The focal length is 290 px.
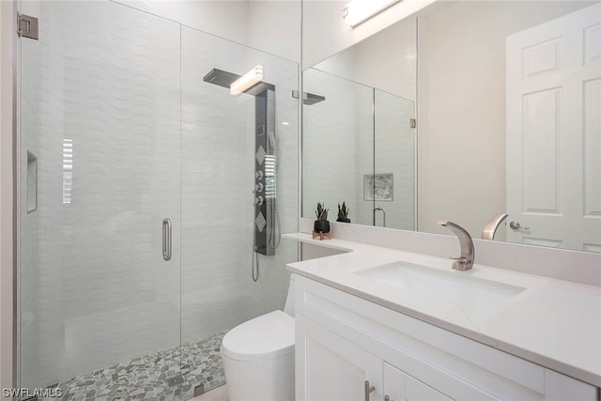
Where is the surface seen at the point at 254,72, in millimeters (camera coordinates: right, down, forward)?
(-353, -989, 2213)

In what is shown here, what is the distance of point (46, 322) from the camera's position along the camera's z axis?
1.58 meters

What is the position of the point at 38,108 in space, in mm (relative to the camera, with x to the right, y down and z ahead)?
(-1413, -497, 1543)

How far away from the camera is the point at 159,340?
6.23ft

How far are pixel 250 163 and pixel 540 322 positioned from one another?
1914 mm

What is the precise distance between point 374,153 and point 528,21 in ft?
2.60

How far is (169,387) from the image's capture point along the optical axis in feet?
5.41

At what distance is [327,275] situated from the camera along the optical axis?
959 mm

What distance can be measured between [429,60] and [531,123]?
518mm

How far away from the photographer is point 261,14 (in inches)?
95.3

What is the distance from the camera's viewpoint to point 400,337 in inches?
28.6

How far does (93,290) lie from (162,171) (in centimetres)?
84

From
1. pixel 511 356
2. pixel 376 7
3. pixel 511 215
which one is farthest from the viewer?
pixel 376 7

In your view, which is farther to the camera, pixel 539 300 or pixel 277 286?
pixel 277 286

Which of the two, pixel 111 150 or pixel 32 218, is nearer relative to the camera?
pixel 32 218

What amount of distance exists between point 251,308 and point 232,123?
4.66 feet

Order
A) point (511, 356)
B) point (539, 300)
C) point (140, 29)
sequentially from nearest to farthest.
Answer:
point (511, 356), point (539, 300), point (140, 29)

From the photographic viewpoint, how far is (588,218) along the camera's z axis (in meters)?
0.89

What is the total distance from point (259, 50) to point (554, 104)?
77.9 inches

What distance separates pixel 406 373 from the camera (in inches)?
28.0

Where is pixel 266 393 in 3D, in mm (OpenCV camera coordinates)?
(-150, 845, 1247)

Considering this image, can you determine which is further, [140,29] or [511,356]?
[140,29]

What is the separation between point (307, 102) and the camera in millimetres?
2018
